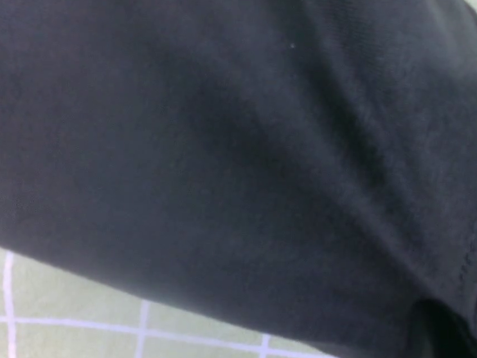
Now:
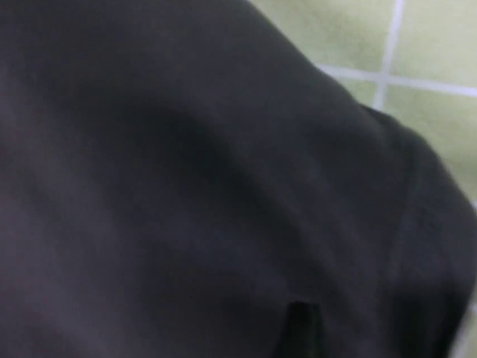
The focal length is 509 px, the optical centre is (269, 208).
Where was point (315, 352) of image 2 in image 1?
on the gripper
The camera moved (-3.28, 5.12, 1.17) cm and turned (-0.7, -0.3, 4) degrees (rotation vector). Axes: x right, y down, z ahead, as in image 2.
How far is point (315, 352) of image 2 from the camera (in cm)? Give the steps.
Same point in image 1: it moves with the camera, so can't triangulate
Depth ~ 9.7 cm
